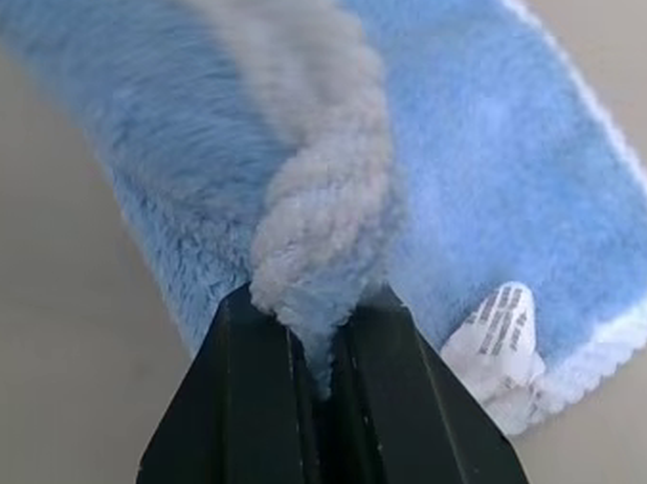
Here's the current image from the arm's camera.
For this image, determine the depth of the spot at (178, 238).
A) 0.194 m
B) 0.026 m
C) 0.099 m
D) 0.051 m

C) 0.099 m

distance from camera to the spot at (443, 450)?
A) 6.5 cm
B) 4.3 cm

A) 6.5 cm

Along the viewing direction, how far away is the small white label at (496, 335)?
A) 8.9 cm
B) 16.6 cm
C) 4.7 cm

B) 16.6 cm

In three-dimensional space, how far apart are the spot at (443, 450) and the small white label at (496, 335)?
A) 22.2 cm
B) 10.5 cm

B) 10.5 cm

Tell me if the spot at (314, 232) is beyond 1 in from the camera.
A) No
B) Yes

B) Yes

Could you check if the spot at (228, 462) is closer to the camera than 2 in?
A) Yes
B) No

B) No

